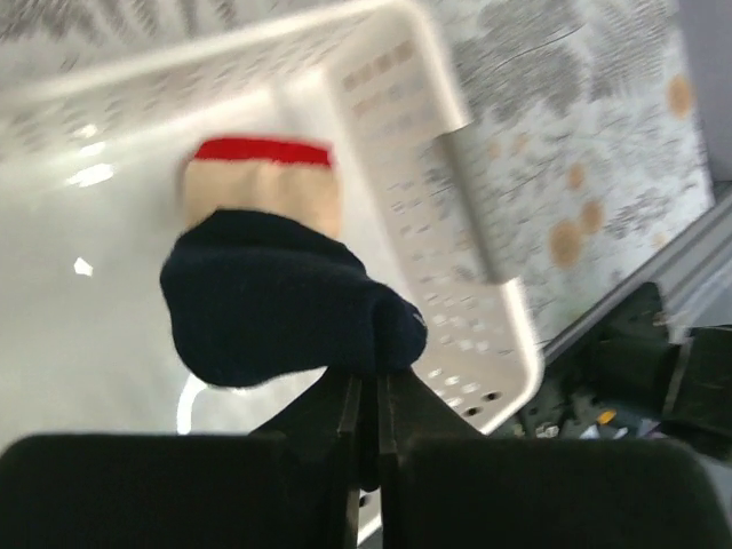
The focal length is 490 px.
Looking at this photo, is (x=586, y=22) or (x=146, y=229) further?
(x=586, y=22)

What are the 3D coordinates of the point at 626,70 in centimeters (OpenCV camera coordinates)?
(22.8, -17.9, 42.2)

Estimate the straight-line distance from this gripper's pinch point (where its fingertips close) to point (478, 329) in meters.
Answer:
0.142

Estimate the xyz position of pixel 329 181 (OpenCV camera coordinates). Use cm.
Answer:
(-1.8, -4.6, 24.4)

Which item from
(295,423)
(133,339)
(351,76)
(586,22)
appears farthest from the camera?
(586,22)

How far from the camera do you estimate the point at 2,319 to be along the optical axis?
21.4 centimetres

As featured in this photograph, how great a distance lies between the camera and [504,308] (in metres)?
0.253

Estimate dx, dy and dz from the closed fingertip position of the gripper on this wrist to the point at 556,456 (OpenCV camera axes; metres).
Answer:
(0.011, -0.008, -0.117)

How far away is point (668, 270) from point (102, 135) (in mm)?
486

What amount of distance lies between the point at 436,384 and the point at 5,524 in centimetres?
27.7

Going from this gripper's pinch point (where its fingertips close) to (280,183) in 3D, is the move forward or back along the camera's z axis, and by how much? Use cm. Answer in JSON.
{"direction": "forward", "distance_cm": 8.6}

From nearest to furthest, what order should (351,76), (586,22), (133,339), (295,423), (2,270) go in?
1. (295,423)
2. (2,270)
3. (133,339)
4. (351,76)
5. (586,22)

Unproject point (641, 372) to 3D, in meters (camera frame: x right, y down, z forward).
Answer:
(0.206, 0.073, 0.359)

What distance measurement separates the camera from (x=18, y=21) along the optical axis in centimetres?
21.3

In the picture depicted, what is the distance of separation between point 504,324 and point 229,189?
15.5 cm

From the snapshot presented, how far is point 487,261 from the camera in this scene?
0.815ft

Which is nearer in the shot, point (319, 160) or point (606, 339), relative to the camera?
point (319, 160)

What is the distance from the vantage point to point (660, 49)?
446mm

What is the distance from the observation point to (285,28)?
0.185m

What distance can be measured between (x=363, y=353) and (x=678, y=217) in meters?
0.488

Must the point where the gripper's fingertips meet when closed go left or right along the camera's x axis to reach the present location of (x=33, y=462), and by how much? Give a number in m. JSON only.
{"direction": "left", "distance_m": 0.024}

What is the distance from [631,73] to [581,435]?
31.8cm

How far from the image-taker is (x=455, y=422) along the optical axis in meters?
0.080

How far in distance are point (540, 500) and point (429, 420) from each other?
0.051 metres

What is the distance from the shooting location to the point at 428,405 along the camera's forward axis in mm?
88

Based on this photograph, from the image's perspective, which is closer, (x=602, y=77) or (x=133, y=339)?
(x=133, y=339)

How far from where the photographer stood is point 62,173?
222mm
